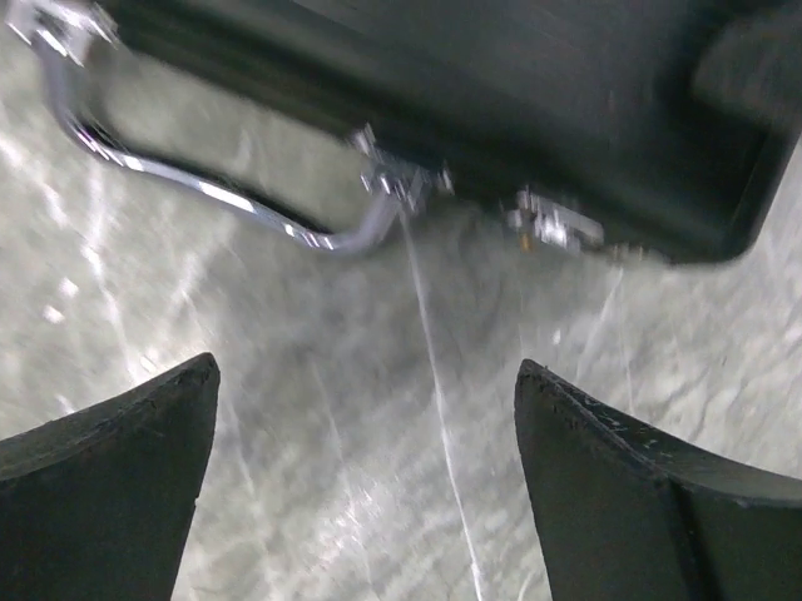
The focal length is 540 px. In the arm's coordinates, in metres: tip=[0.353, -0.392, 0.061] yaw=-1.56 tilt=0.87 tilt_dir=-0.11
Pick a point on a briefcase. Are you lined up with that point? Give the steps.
Briefcase: at (516, 107)
Spot straight below the gripper: (353, 349)
Error right in the image: about 0.035 m
Error up in the image: about 0.067 m
Image right, in the arm's axes = (cos(yaw), sin(yaw)) = (cos(-1.56), sin(-1.56)) = (0.011, -1.000)
Image up, in the arm's axes = (-sin(yaw), cos(yaw)) = (1.000, 0.011)
Move = error right * image right + error up * image up = 0.035 * (0.011, -1.000) + 0.067 * (1.000, 0.011) = (0.067, -0.034) m
New position = tip + move = (0.353, -0.392) + (0.067, -0.034) = (0.420, -0.426) m
Length of the move = sqrt(0.067^2 + (-0.034)^2) = 0.075 m
Lined up (within 0.02 m)? 0.075 >= 0.02, so no
